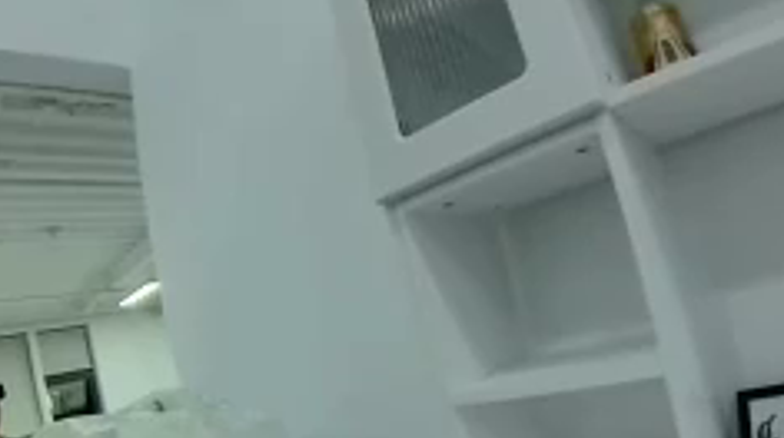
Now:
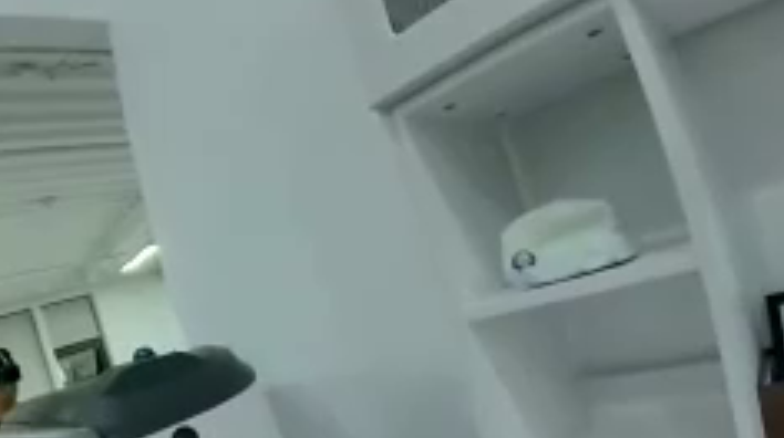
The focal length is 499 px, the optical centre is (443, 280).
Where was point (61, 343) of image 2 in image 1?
[52, 371]
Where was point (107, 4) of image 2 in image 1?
[131, 53]
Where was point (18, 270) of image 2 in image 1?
[18, 294]
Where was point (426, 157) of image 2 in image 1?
[424, 250]
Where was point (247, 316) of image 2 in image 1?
[247, 377]
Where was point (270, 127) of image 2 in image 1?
[280, 194]
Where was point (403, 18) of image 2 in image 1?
[411, 122]
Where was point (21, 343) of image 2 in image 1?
[13, 367]
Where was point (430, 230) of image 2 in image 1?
[423, 319]
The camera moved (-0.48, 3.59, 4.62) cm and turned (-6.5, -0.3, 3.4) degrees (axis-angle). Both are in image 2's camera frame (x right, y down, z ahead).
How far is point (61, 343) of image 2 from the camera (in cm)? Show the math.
Match in image 1: (52, 371)
Lens distortion: too large to triangulate
Depth by eye ≈ 526.6 cm
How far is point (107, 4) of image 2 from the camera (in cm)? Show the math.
Match in image 1: (131, 53)
Lens distortion: too large to triangulate
Depth by eye ≈ 159.5 cm
